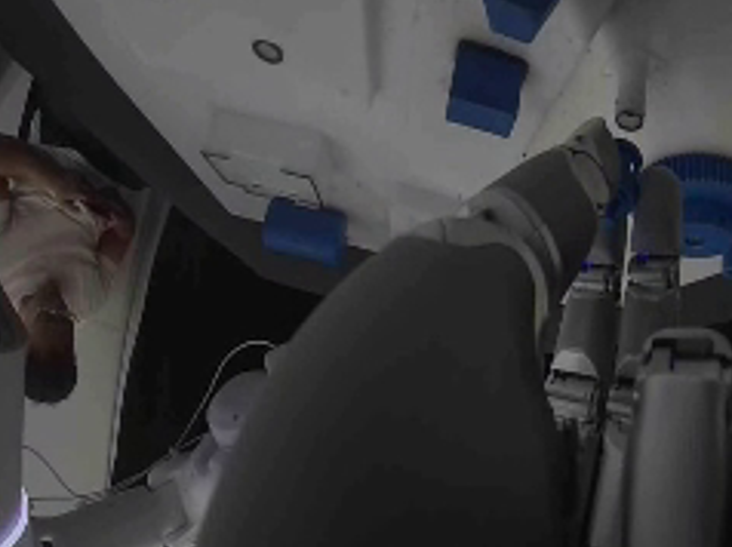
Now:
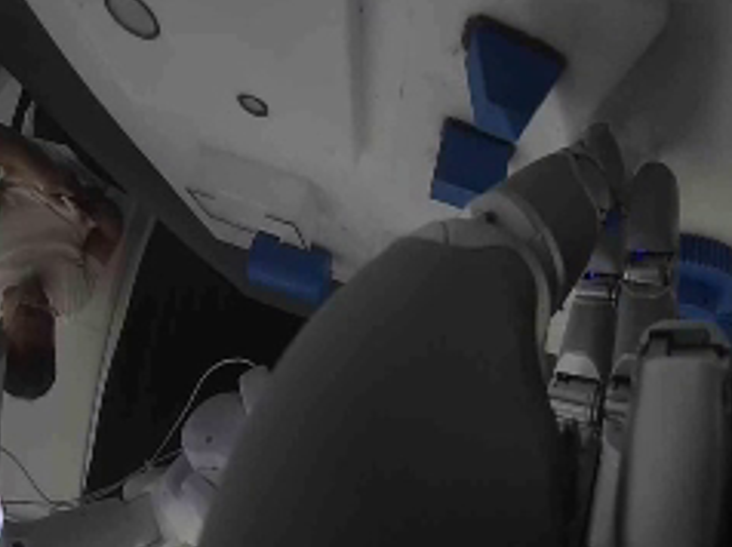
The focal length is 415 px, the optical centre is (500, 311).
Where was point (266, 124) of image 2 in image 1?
[280, 71]
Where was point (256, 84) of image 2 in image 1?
[271, 28]
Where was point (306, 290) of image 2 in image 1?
[324, 253]
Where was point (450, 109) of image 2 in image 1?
[463, 29]
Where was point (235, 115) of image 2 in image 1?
[249, 65]
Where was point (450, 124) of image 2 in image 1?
[463, 47]
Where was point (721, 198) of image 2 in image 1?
[730, 108]
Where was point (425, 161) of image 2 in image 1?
[439, 92]
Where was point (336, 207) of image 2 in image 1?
[351, 160]
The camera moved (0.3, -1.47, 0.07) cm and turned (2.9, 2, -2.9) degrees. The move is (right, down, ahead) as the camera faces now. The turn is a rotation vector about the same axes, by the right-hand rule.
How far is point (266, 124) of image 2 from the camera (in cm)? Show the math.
Match in image 1: (280, 71)
Lens distortion: too large to triangulate
Depth by eye ≈ 13.9 cm
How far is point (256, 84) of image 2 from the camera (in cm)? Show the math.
Match in image 1: (271, 28)
Lens distortion: too large to triangulate
Depth by eye ≈ 11.8 cm
